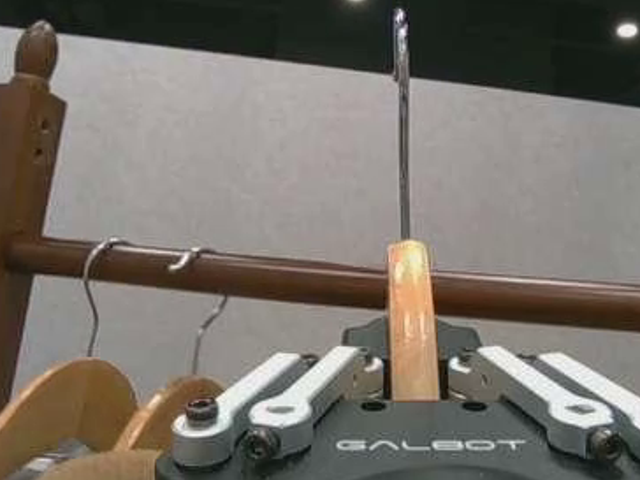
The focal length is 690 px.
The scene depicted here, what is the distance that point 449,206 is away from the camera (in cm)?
148.9

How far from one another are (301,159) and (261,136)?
103mm

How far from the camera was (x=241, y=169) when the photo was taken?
1.510 m

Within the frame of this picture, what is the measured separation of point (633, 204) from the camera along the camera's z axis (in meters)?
1.554

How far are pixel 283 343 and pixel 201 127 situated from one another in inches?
20.10

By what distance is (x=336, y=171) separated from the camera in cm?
150.7

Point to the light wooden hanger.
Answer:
[412, 315]

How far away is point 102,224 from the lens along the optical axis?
147.0cm

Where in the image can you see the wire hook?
[400,108]

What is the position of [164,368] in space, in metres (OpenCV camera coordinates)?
(-0.321, 0.265, 1.492)

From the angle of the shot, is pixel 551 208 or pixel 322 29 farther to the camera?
pixel 322 29

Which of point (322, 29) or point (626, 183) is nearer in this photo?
point (626, 183)

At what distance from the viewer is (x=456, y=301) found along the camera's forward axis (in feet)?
1.184

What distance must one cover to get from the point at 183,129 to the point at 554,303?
4.188 feet

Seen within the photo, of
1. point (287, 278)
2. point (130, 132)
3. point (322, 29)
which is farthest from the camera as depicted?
point (322, 29)

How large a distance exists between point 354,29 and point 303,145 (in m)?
2.498

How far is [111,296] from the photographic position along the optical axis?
58.42 inches

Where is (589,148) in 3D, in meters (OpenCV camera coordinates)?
(0.623, -0.211, 1.535)

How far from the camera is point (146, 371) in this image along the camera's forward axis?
150.2 centimetres
